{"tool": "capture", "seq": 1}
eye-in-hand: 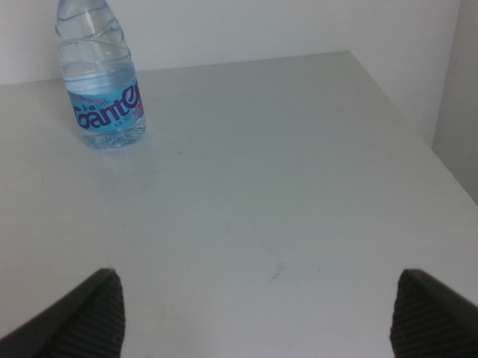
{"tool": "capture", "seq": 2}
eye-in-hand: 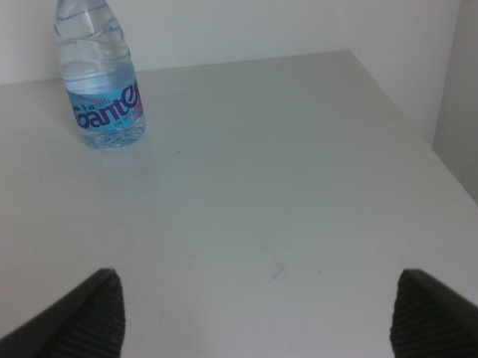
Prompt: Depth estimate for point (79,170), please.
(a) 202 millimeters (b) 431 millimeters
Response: (b) 431 millimeters

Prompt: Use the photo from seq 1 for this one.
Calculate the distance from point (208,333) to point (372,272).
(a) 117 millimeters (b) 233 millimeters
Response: (a) 117 millimeters

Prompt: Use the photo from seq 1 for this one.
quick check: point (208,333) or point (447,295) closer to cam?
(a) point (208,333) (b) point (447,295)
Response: (b) point (447,295)

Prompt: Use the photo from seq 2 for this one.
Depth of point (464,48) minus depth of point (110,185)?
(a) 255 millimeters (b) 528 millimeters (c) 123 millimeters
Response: (a) 255 millimeters

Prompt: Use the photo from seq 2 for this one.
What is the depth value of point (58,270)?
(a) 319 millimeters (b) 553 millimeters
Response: (a) 319 millimeters

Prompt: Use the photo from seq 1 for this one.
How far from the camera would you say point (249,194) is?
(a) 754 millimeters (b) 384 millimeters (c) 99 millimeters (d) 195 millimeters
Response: (b) 384 millimeters

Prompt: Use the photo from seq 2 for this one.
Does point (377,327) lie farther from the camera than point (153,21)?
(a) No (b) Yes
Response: (a) No

